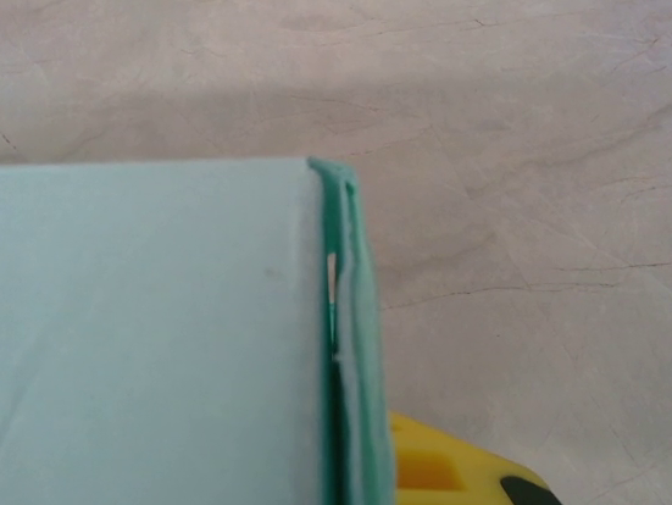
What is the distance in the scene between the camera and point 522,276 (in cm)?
18.8

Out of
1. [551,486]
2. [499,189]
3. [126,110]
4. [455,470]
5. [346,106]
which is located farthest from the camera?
[126,110]

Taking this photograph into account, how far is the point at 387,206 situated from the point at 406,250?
0.073ft

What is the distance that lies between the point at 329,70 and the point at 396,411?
16.8cm

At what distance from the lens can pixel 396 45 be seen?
24.1 cm

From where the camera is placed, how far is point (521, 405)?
172mm

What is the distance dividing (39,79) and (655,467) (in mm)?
366

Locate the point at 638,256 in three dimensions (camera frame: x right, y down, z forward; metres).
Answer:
(0.113, 0.002, 0.182)

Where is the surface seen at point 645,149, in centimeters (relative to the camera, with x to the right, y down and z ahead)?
(12.5, -4.2, 19.6)

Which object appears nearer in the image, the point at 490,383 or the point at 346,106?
the point at 490,383

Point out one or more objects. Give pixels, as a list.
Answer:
- doubled teal wall [345,354]

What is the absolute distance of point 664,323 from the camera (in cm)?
17.2

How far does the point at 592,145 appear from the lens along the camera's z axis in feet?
0.658

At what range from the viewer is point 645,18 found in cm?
21.7

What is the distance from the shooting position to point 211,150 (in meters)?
0.242

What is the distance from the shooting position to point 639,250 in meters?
0.182

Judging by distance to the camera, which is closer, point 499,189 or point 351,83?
point 499,189

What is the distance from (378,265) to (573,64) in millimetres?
128
